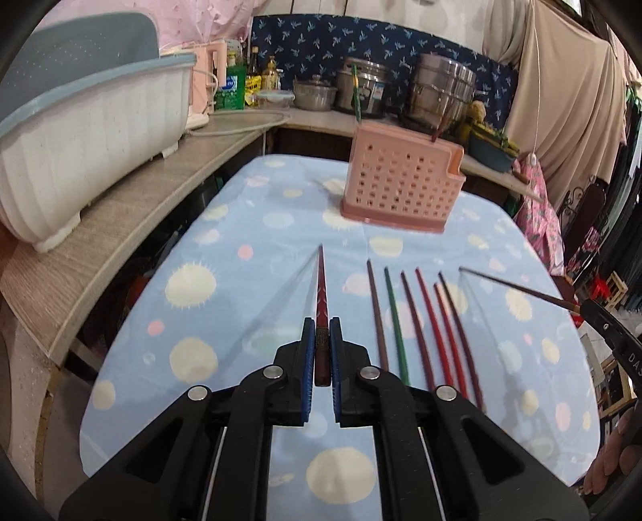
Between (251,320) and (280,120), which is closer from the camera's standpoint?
(251,320)

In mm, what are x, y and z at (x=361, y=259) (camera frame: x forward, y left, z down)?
(315, -50, -1)

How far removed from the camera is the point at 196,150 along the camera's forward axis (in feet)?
1.245

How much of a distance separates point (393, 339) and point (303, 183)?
0.326 metres

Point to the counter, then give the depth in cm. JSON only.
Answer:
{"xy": [224, 152], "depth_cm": 38.2}

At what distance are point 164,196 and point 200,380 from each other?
0.225m

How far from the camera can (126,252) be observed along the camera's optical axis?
199mm

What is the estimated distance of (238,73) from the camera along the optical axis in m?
0.604

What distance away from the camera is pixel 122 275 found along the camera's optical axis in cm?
43.8

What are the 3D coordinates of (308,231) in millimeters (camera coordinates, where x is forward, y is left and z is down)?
(344, 19, -40)

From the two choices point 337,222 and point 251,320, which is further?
point 337,222

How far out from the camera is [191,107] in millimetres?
494

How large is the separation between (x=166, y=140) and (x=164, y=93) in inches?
3.47

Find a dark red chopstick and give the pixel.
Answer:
(321, 289)

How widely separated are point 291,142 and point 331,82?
569 millimetres

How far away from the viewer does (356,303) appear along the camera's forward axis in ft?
0.864

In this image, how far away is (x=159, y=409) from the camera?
147 mm

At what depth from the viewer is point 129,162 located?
0.257 meters

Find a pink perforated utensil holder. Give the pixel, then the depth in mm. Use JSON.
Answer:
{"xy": [397, 184], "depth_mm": 336}

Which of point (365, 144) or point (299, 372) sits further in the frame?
point (365, 144)
